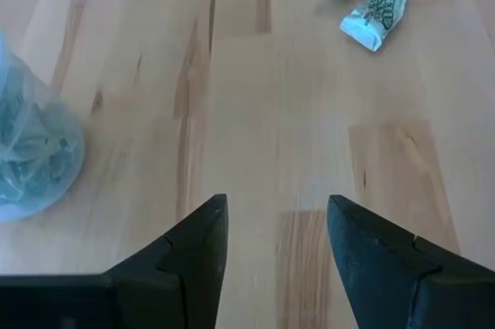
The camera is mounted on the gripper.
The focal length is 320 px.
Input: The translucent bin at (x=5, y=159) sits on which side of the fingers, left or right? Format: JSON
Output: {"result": "left"}
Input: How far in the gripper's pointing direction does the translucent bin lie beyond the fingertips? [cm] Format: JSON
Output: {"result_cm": 4.9}
